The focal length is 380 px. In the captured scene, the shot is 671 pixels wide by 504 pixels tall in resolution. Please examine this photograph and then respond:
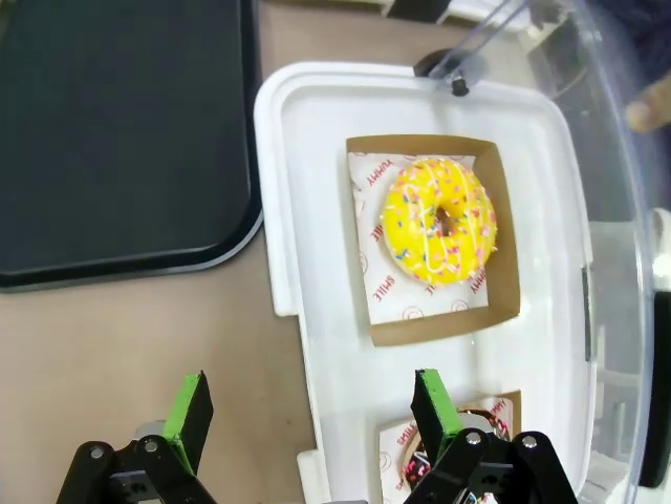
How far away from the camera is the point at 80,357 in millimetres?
229

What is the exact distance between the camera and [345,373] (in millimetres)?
247

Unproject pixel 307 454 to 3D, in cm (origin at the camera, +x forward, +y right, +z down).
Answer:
(24.1, -1.5, 13.0)

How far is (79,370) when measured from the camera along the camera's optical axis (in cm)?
22.8

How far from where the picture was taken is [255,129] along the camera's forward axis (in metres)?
0.24

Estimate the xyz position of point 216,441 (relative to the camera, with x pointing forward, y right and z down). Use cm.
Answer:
(24.1, -7.9, 12.4)

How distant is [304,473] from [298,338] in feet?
0.32

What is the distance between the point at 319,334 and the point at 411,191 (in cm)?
11.0

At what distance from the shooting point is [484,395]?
252mm

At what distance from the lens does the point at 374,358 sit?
0.25 m

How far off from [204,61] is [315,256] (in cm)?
15.9

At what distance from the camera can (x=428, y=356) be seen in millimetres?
250

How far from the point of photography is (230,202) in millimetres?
233

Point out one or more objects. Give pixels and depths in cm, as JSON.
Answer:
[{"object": "yellow-iced sprinkled donut", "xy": [440, 221], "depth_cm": 24.9}, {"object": "big black serving tray", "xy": [115, 126], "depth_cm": 22.6}]

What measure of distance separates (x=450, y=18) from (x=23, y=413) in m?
0.48
